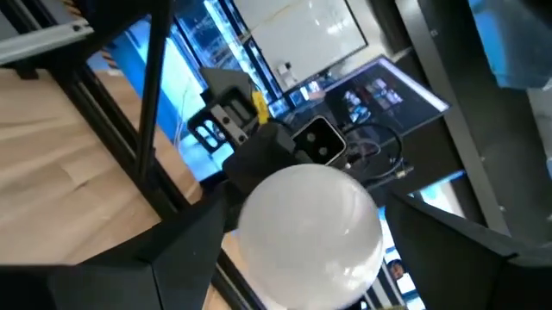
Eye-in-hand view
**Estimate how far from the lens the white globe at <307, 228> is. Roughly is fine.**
Relative to the camera, the white globe at <307, 228> sits at a depth of 11 centimeters.

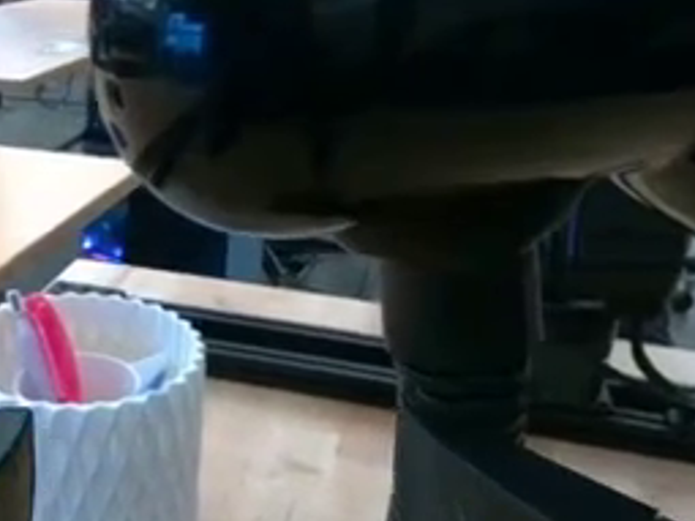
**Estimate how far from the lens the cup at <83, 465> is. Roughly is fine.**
Relative to the camera, the cup at <83, 465> sits at a depth of 34 centimeters.

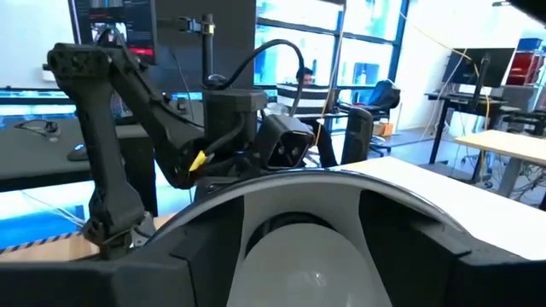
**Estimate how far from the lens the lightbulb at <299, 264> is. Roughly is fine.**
Relative to the camera, the lightbulb at <299, 264> sits at a depth of 11 centimeters.

